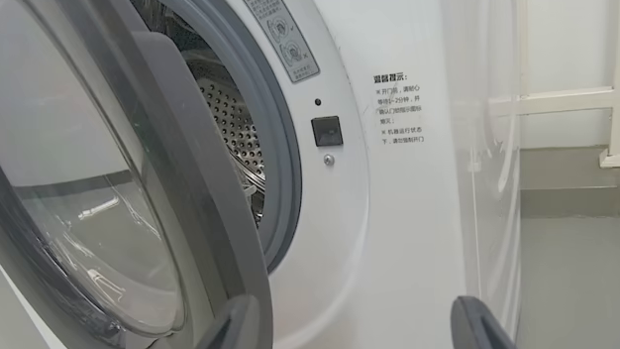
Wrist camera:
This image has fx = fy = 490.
The surface at [586, 295] vs the surface at [196, 135]: is the first one farther from the camera?
A: No
B: Yes
B
Work out how far the surface at [544, 120] is from the camera's viewpoint.
A: 1091 mm
B: 498 mm
C: 2391 mm
A
How much distance separates the camera from the surface at [10, 142]?
A: 274 mm
B: 153 mm
C: 491 mm
C
